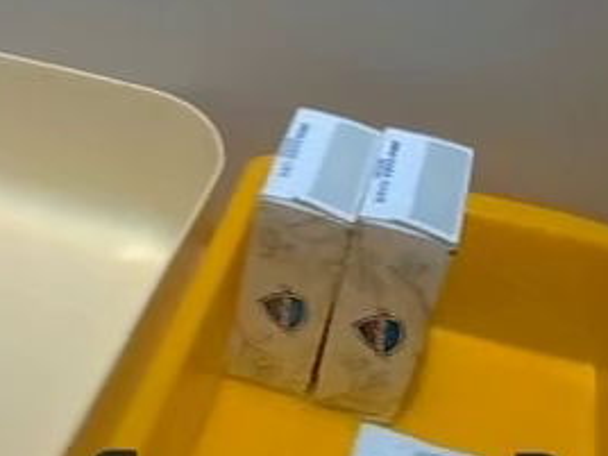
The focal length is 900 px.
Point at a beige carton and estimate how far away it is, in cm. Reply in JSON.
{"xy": [411, 221], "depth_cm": 30.3}
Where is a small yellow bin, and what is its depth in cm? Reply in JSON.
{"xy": [556, 341], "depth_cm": 40.0}
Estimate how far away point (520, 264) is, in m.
0.380
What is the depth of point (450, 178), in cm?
32.6
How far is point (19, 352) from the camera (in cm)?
38.7
